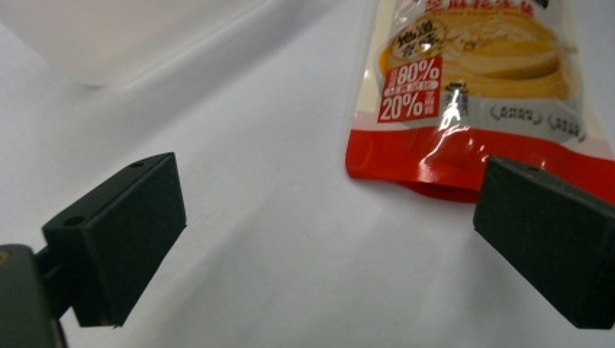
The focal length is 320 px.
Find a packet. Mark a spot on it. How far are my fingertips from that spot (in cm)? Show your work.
Where the fingertips would meet: at (335, 179), depth ≈ 11.2 cm
Packet: at (470, 96), depth ≈ 11.6 cm
Ahead = object depth − fingertip depth = 11.6 − 11.2 = 0.4 cm
Right of the fingertips ≈ 5.0 cm
Down from the fingertips ≈ -3.1 cm
Distance = √(ahead² + right² + down²) = √(0.4² + 5.0² + (-3.1)²) = 5.9 cm
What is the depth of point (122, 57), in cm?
15.0
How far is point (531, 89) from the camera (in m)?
0.115
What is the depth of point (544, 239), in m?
0.070
